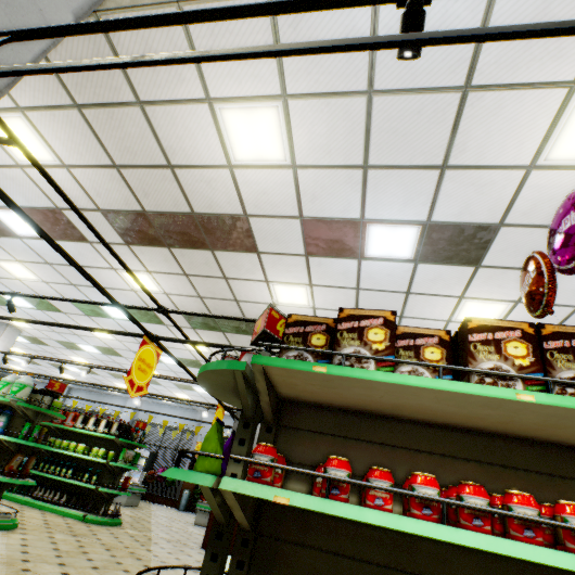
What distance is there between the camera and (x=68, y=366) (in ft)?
55.0

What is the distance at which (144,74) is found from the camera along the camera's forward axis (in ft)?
12.8

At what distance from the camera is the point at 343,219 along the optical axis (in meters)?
5.15

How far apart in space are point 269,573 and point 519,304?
600 cm

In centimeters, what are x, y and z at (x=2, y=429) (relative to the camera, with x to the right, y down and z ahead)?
(-517, 258, 606)

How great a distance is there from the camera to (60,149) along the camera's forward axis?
5.05 metres

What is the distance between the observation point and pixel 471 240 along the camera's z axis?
501 centimetres

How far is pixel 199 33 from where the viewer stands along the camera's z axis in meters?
3.48

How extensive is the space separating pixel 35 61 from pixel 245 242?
365 cm

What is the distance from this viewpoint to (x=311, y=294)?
701cm

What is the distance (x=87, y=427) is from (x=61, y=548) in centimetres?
442

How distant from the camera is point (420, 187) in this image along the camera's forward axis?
445 cm

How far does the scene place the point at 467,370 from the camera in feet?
5.42

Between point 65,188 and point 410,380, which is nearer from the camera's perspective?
point 410,380

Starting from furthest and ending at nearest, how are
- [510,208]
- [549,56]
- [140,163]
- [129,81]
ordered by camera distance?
[140,163], [510,208], [129,81], [549,56]

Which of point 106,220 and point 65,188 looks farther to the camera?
point 106,220

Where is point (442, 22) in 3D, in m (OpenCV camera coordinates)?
(1.30, -2.22, 3.07)

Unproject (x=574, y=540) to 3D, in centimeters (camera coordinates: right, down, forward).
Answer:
(109, 97, 129)

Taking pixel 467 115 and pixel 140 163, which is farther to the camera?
pixel 140 163

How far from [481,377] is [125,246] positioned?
6753 millimetres

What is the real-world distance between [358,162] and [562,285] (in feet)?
12.6

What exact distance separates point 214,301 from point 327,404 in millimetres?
6237

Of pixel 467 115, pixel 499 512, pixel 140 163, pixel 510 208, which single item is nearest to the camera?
pixel 499 512
